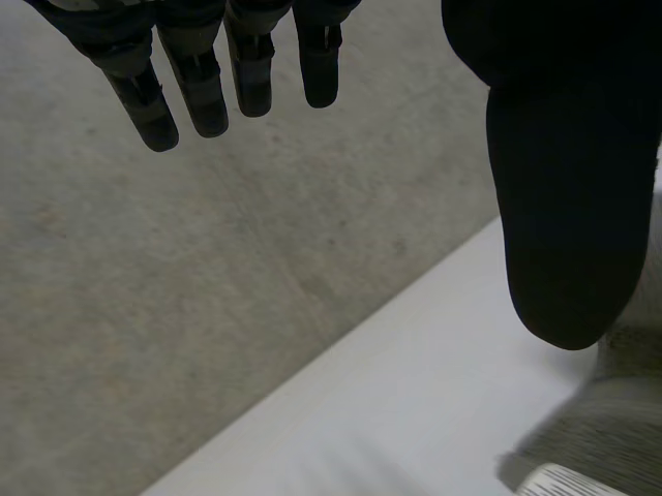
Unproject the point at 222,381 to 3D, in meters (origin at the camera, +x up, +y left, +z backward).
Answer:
(-0.206, 0.172, -0.640)

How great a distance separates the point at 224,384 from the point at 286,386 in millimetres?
96

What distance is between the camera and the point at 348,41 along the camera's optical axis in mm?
758

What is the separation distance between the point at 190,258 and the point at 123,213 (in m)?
0.12

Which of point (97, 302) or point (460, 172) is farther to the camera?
point (460, 172)

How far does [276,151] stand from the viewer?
696mm

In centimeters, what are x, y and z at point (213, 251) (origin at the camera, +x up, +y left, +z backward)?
(0.0, 18.9, -64.8)

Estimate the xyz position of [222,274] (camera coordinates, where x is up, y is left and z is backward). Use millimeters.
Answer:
(-37, 175, -651)

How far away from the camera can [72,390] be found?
568mm

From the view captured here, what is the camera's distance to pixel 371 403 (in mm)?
467

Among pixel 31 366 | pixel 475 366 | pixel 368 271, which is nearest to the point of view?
pixel 475 366

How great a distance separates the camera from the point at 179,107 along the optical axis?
64.4 cm

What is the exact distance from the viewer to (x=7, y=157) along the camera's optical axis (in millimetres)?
558

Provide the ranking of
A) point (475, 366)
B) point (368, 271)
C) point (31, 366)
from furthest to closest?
point (368, 271), point (31, 366), point (475, 366)

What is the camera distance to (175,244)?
0.63 m

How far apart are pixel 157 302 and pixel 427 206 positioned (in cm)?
51.6

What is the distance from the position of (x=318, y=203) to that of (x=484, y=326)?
35.8 cm

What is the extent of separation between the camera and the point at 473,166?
84.4 cm

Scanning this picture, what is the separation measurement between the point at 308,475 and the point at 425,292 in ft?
1.22

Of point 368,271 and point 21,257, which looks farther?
point 368,271

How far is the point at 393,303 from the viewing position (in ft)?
2.40

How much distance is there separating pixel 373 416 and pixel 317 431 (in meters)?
0.08

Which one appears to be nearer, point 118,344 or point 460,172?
point 118,344
